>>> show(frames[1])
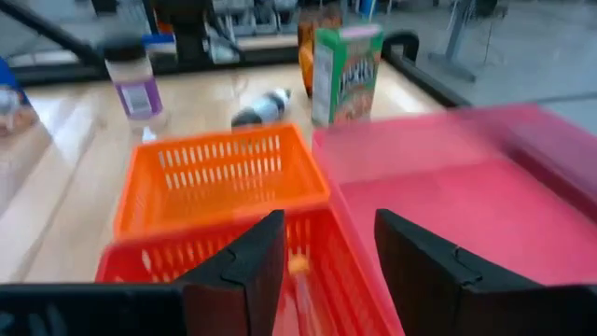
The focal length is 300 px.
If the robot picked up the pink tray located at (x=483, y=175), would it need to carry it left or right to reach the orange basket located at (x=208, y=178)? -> left
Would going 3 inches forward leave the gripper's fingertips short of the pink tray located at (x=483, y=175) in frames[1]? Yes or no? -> Yes
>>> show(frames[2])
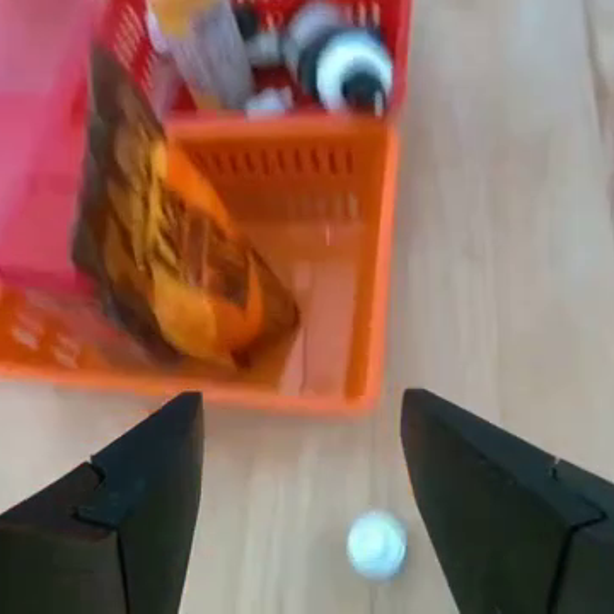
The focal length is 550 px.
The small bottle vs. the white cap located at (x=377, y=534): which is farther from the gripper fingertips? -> small bottle
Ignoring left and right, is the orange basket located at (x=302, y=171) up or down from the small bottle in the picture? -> down
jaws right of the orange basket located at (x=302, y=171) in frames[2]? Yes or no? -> No
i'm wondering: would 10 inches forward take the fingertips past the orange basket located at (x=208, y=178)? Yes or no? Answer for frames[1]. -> Yes
